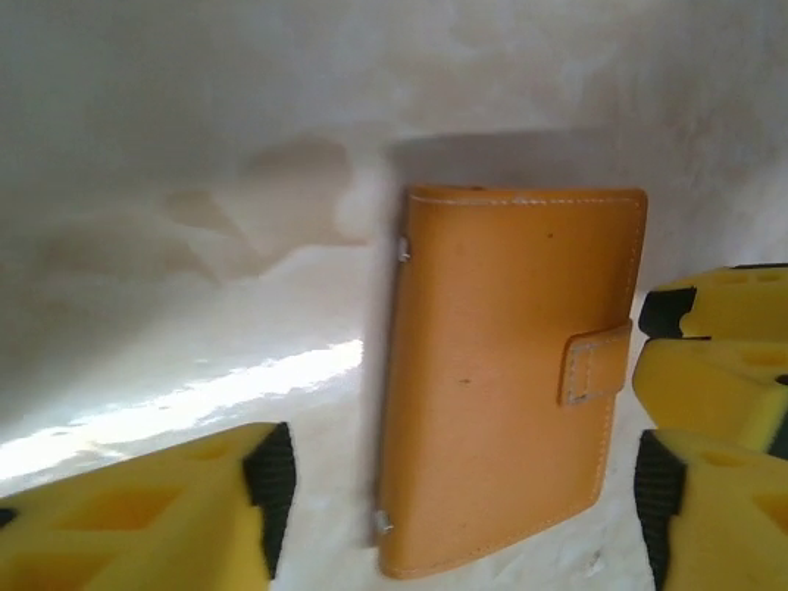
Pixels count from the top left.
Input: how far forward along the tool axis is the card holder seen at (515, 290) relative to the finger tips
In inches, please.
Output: 2.2
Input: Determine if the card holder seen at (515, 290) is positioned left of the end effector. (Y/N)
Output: N
